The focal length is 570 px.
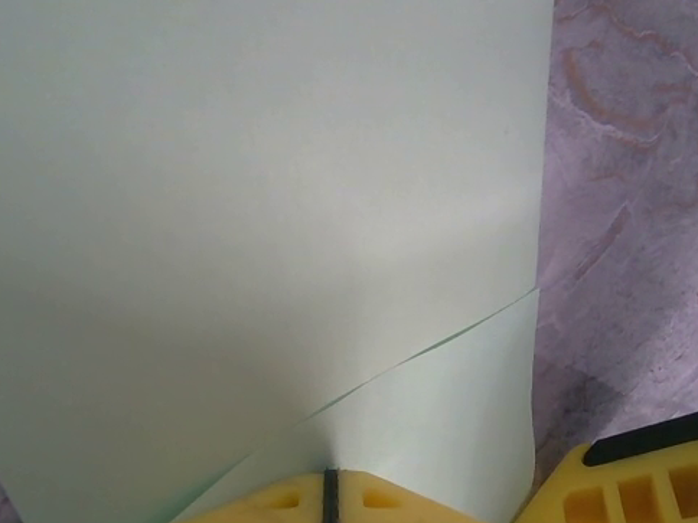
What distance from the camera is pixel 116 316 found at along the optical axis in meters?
0.06

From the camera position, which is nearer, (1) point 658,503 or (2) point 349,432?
(2) point 349,432

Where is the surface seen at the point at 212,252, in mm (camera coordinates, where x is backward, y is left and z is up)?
(-67, 16, 1)

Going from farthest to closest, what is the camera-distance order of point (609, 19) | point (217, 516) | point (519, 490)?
point (519, 490) > point (609, 19) > point (217, 516)

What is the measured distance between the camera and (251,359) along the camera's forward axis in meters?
0.07

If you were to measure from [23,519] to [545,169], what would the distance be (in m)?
0.10

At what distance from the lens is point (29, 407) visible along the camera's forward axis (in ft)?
0.19

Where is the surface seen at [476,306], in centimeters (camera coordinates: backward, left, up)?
(-10.8, -2.4, -0.9)

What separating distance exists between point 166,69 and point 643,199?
12.7cm

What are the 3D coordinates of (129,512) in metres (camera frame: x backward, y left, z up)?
(-0.068, 0.028, -0.032)

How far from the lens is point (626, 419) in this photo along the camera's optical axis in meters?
0.18

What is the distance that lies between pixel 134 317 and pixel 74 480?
2.0cm

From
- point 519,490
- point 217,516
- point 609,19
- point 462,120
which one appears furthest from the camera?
point 519,490

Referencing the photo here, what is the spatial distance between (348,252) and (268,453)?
32 millimetres

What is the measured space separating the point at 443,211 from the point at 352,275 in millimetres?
21

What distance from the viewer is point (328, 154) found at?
7.5 centimetres

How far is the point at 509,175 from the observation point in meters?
0.10

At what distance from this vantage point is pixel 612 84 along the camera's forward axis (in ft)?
0.39

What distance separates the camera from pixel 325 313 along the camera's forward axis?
82mm

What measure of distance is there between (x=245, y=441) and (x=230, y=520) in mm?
12

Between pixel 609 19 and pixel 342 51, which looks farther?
pixel 609 19

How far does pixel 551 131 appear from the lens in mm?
110

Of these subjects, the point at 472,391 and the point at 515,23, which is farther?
the point at 472,391
